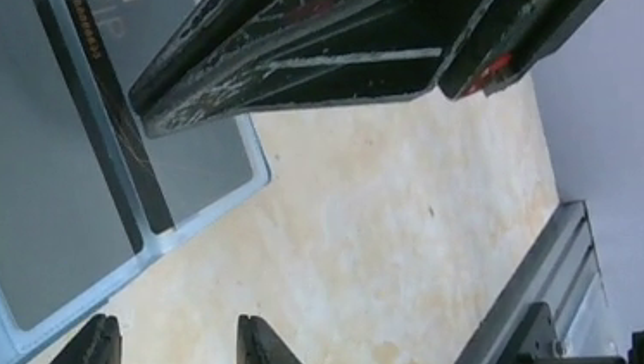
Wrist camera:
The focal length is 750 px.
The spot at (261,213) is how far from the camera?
Close to 29.7 centimetres.

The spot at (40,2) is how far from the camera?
Close to 19.9 centimetres.

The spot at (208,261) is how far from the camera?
Close to 26.2 centimetres.

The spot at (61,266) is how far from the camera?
Close to 19.0 centimetres.

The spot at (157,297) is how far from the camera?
Close to 23.7 centimetres.

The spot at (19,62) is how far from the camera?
Close to 18.9 centimetres.

